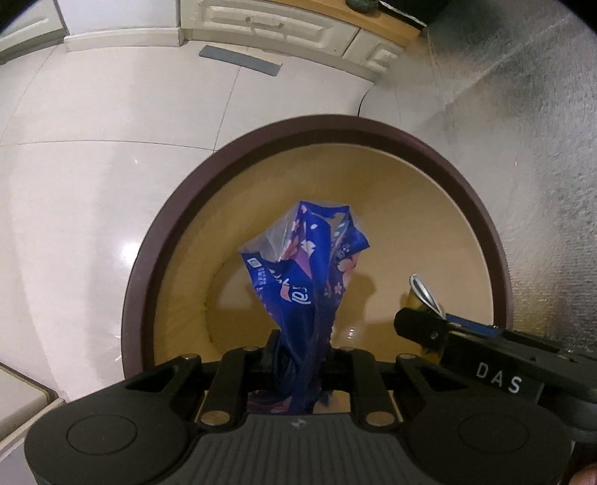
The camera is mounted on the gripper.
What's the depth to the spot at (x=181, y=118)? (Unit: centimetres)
57.3 centimeters

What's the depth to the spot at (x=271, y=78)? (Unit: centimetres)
63.9 centimeters

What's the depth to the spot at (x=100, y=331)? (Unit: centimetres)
50.5 centimeters

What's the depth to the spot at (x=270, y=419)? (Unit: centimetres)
6.1 centimeters

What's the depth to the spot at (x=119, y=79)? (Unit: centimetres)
52.0 centimeters

